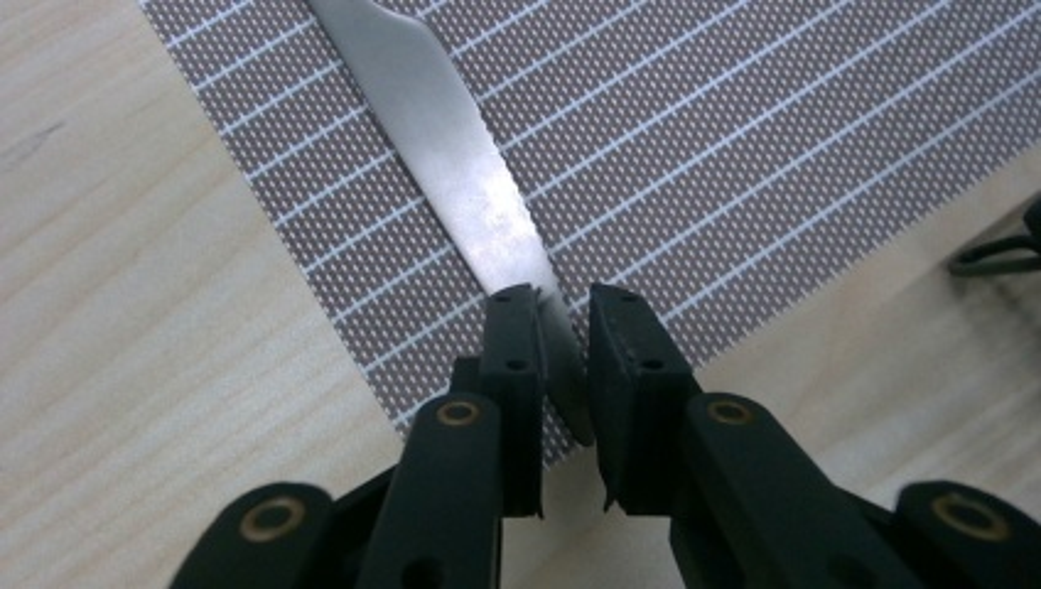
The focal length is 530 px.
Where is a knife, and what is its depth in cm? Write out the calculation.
Location: (391, 52)
Opposite edges: (446, 224), (515, 183)
Apparent size = √((515 - 446)² + (224 - 183)²) = 80 px
Actual size ≈ 1.6 cm
Depth = focal length · actual size / apparent size = 530 · 1.6 / 80 = 10.6 cm
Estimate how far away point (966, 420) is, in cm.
11.2
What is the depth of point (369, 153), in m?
0.12
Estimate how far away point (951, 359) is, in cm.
11.3
